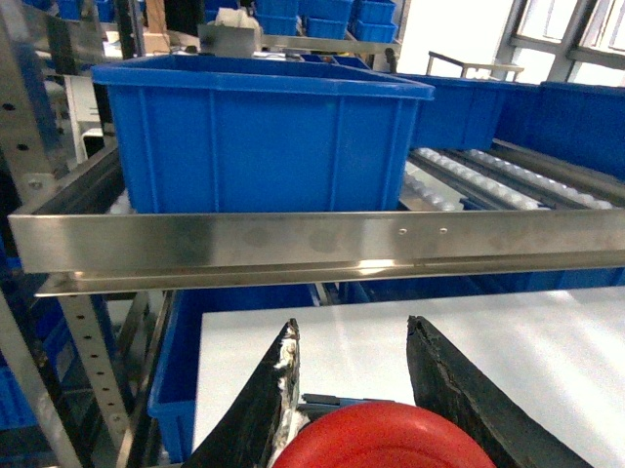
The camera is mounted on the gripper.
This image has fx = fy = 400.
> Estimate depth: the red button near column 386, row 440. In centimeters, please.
6.4
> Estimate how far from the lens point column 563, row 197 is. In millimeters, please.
740
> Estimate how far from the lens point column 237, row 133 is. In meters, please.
0.393
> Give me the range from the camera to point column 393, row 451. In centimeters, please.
6.5
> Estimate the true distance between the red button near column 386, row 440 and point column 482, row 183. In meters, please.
0.771
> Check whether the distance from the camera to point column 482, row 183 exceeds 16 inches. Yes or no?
yes
